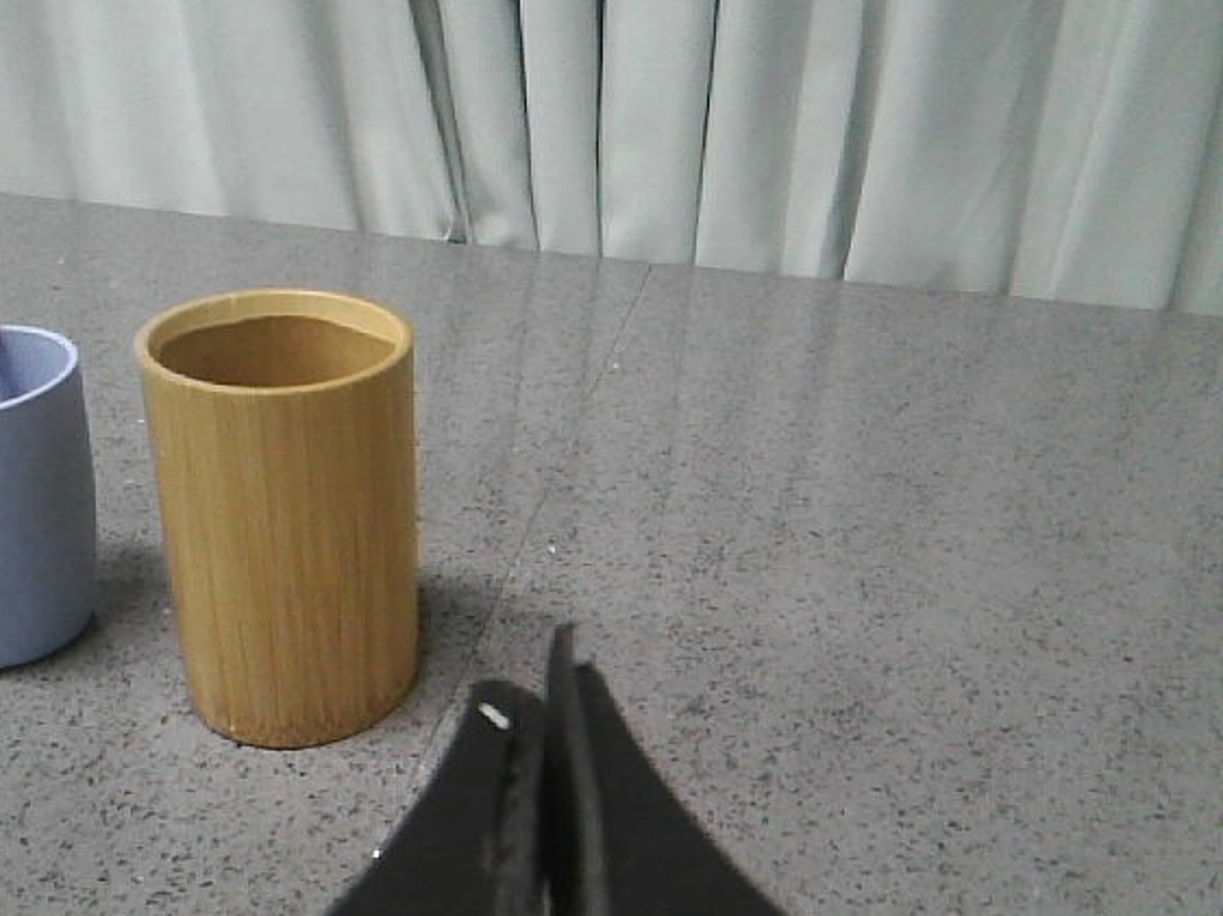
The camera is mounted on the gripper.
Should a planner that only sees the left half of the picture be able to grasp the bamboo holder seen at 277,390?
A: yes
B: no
A: yes
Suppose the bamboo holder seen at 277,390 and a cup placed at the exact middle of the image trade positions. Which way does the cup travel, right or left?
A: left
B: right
A: left
